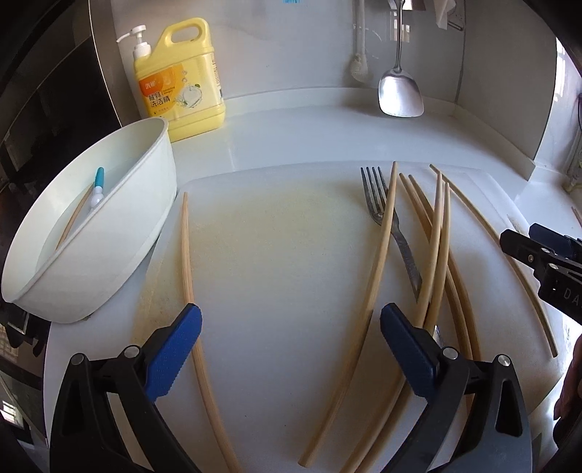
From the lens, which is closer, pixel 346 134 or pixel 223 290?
pixel 223 290

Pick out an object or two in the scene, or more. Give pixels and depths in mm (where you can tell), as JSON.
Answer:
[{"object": "small blue-and-white utensil", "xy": [97, 189]}, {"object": "yellow detergent bottle", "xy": [181, 87], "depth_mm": 261}, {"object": "metal fork", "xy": [397, 231], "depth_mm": 150}, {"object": "steel spatula", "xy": [400, 91], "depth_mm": 294}, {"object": "white bowl", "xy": [108, 276], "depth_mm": 127}, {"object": "white cutting board", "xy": [283, 237], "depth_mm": 158}]

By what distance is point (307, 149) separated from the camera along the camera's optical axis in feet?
0.848

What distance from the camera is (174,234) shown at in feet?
0.562

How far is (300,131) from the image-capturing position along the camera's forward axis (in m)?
0.298

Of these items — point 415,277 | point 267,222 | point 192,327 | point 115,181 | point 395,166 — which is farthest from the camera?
point 115,181

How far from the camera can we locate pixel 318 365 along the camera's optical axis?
4.05 inches

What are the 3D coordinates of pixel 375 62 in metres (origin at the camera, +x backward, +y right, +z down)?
(-0.310, 0.168, -0.361)

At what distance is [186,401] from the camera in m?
0.092

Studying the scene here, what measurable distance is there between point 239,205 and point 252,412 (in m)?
0.155

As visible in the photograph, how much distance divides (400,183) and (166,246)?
8.48 inches

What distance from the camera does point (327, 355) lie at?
4.16 inches

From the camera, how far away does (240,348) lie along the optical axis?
11.2 cm

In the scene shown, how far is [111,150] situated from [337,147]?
346 mm

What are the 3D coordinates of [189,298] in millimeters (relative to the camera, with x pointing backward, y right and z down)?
(-132, -66, 35)

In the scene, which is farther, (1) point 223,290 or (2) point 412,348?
(1) point 223,290

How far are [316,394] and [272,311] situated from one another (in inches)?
2.10

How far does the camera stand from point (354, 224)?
0.160 metres
